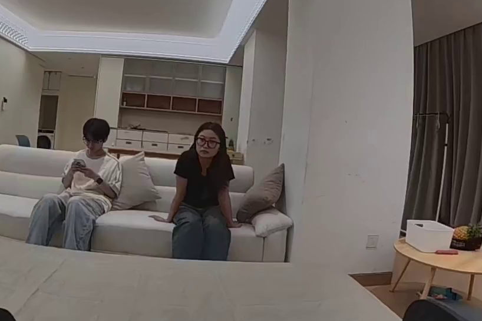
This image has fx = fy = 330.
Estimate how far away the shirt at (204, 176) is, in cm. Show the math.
Real size ≈ 31.6 cm
Edges: (187, 182), (232, 167)
Apparent size = √((232 - 187)² + (182 - 167)²) = 47 px
Distance from the camera = focal length · real size / apparent size = 330 · 31.6 / 47 = 221.9 cm
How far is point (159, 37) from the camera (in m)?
5.594
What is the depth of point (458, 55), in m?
2.907
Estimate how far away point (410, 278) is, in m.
2.105
